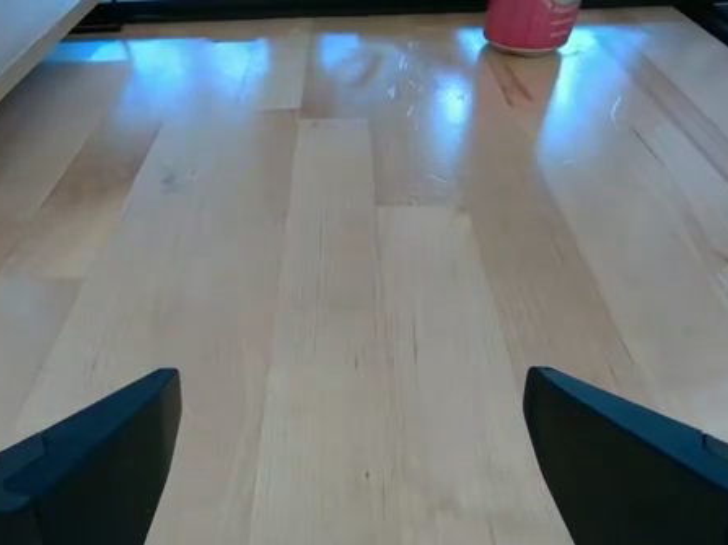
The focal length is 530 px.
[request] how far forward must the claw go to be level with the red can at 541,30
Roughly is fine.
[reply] About 33 cm.
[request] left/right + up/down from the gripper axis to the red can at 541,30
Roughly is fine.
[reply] Right by 17 cm and up by 11 cm.
